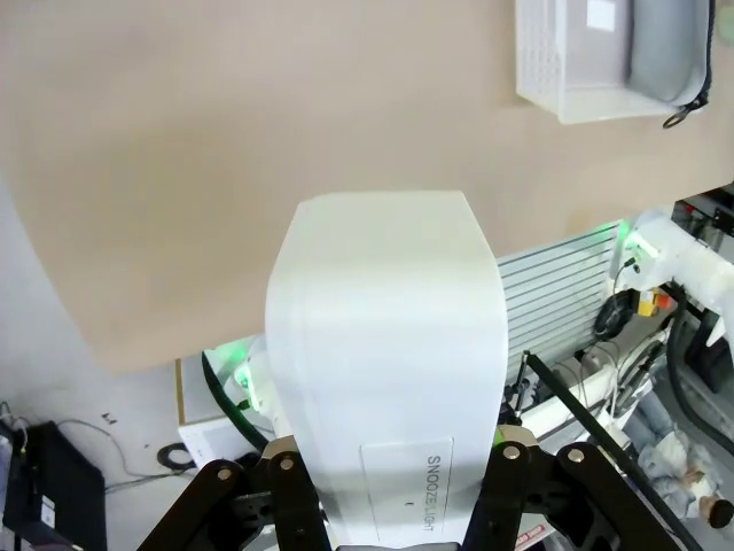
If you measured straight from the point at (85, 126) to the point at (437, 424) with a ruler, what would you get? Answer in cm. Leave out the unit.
31.7

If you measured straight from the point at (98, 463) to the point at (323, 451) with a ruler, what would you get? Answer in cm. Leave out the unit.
214.4

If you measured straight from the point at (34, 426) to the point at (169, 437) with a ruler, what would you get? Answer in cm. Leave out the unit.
65.7

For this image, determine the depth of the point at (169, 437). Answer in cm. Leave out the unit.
164.9

